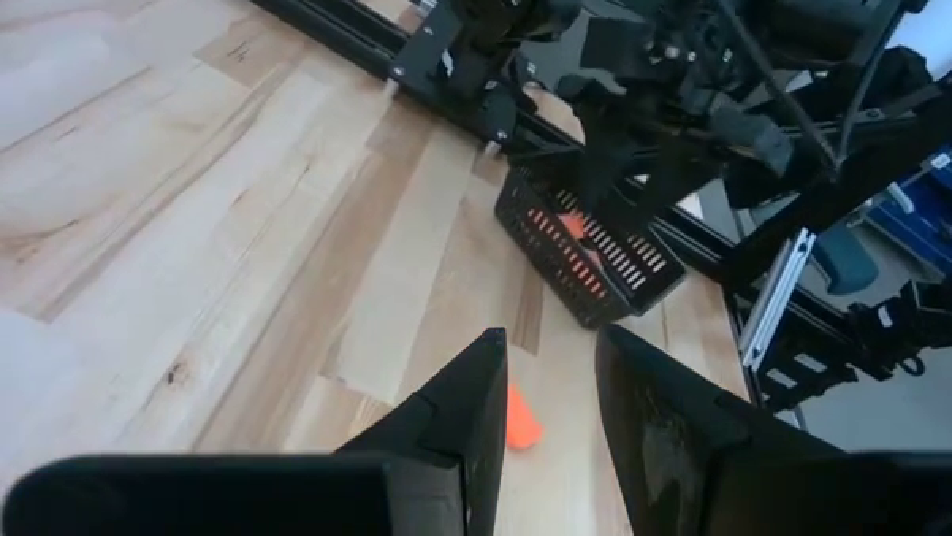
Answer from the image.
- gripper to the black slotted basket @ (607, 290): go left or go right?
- My answer: right.
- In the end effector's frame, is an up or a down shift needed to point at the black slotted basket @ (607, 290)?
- Move down.
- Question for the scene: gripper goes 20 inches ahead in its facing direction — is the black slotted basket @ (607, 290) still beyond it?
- Nope.
